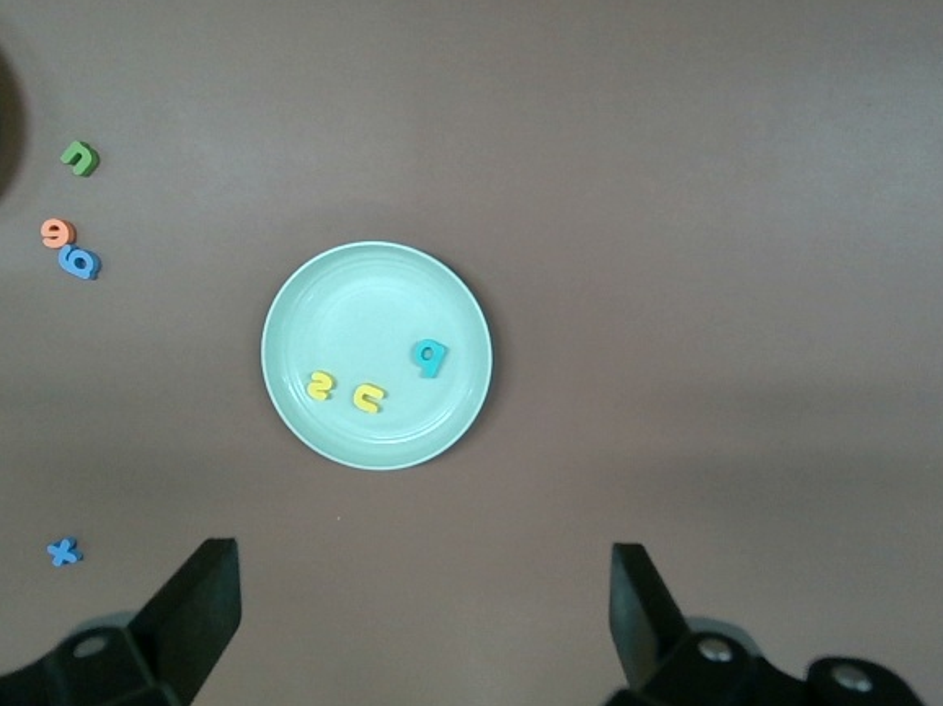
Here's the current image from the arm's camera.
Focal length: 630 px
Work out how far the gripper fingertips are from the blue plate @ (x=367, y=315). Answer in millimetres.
approx. 404 mm

